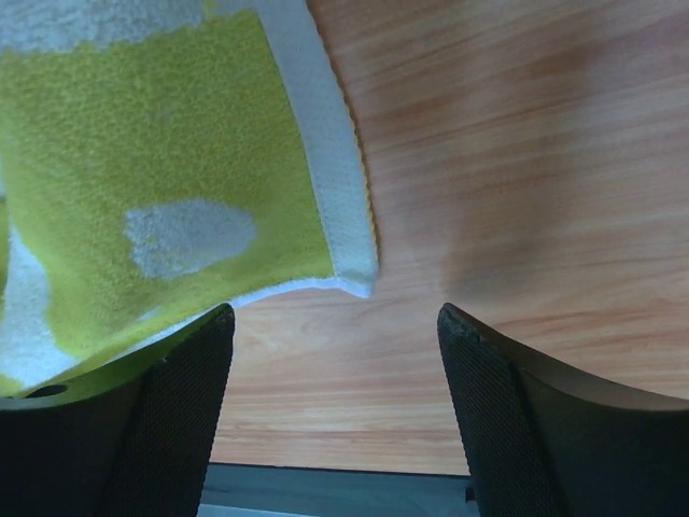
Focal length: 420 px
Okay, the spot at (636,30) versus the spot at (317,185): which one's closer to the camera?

The spot at (636,30)

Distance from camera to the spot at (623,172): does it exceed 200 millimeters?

No

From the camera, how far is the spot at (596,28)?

88 millimeters

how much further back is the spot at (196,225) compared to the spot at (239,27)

28 millimeters

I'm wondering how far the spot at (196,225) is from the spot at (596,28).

113 millimeters

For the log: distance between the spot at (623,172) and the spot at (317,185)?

85 millimeters

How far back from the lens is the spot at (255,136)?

115 millimeters

